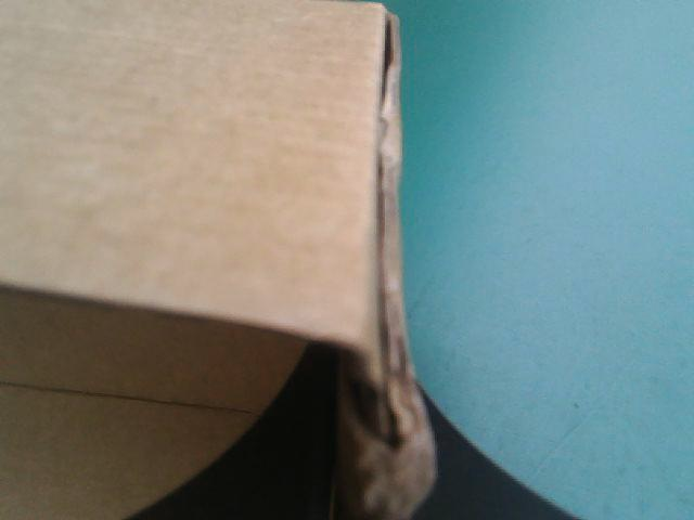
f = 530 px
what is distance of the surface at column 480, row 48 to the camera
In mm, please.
304 mm
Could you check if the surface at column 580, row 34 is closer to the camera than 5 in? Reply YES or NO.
NO
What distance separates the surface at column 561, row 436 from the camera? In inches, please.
8.4 in
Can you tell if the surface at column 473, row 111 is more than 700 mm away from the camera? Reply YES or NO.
NO
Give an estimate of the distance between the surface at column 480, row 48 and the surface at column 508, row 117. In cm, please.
5.0 cm
